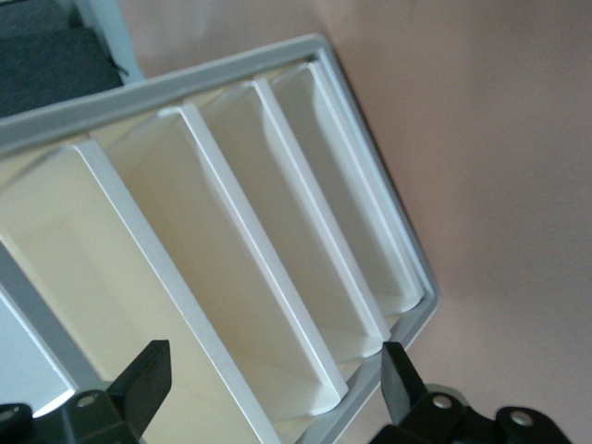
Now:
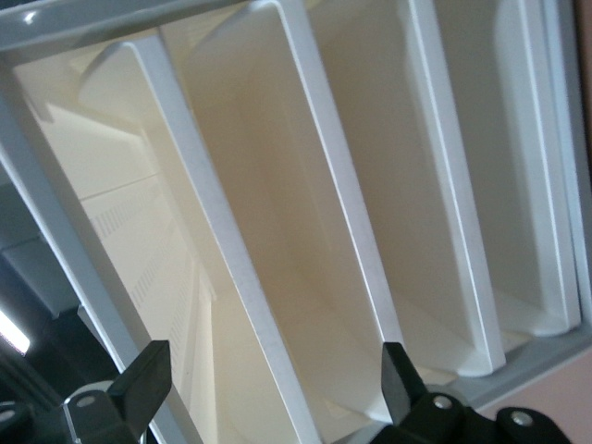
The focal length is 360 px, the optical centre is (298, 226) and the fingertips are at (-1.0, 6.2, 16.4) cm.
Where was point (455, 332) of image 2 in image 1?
[353, 331]
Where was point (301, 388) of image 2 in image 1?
[257, 400]
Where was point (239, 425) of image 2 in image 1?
out of view
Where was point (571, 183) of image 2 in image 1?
[384, 193]
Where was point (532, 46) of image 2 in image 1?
[339, 119]
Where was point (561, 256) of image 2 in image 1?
[400, 252]
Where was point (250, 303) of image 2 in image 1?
[201, 333]
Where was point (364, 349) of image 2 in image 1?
[292, 373]
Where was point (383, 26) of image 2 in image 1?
[244, 116]
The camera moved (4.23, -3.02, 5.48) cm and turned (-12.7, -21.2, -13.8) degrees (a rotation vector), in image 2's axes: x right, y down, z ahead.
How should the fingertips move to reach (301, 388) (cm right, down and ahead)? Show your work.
Same point in image 1: (257, 400)
Lens distortion: small
With the camera's turn undone = (257, 400) rotated by (12.7, 21.2, 13.8) degrees = (361, 313)
Shift in y = 313 - 388 = -75 px
Pixels from centre = 313 - 226 = 87 px
Depth = (focal length * move down - pixels from centre * move ahead) / shift = (360 * (-3.02) - 87 * 5.48) / (-75) = (-1087.2 - 476.76) / (-75) = -1563.96 / (-75) = 20.9 cm
Right of the camera = (x - centre x) * depth / focal length = (301 - 298) * 20.9 / 360 = 0.2 cm
Down from the camera = (y - centre y) * depth / focal length = (388 - 226) * 20.9 / 360 = 9.4 cm
From the fingertips = (right, down, depth) - fingertips = (0.2, 9.4, 20.9) - (-1.0, 6.2, 16.4) = (1.2, 3.2, 4.5) cm
Would closing now pinch that exact spot? no
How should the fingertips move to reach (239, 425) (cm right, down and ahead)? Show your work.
Same point in image 1: out of view, so can't triangulate
Depth ~ 27.3 cm
Right of the camera ~ -4.6 cm
Down from the camera ~ 15.3 cm
From the fingertips = (right, down, depth) - fingertips = (-4.6, 15.3, 27.3) - (-1.0, 6.2, 16.4) = (-3.6, 9.1, 10.9) cm
Would closing now pinch that exact spot? no
